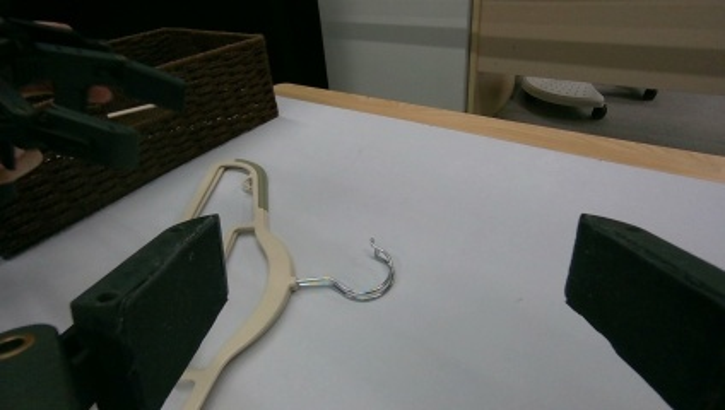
The distance from the camera to the spot at pixel (580, 28) is 4 ft.
The direct distance between the spot at pixel (546, 33) and the spot at pixel (370, 38) works out to 2 ft.
The estimated depth of the spot at pixel (370, 38) from the camera is 5 ft.
The spot at pixel (724, 135) lies at a distance from the spot at pixel (563, 99) of about 2 ft.
The estimated depth of the spot at pixel (334, 72) from the camera is 6 ft.
From where the picture was taken, the spot at pixel (563, 99) is about 6 ft away.
The spot at pixel (546, 33) appears at a camera distance of 4 ft.
The spot at pixel (428, 50) lies at roughly 5 ft from the camera.
